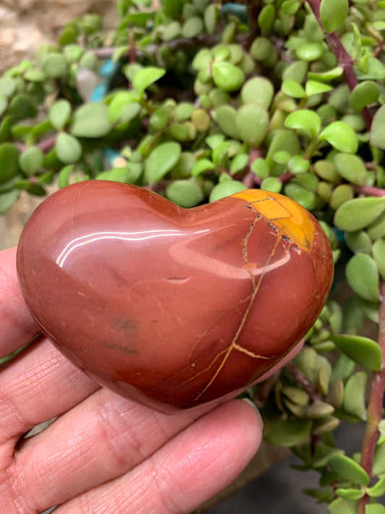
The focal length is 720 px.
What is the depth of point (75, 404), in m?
0.210
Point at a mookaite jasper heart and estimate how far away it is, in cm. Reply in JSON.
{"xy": [173, 287], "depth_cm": 16.4}
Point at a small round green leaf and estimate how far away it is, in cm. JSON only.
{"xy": [355, 395], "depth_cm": 19.2}
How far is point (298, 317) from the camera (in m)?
0.166
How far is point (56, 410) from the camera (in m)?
0.210
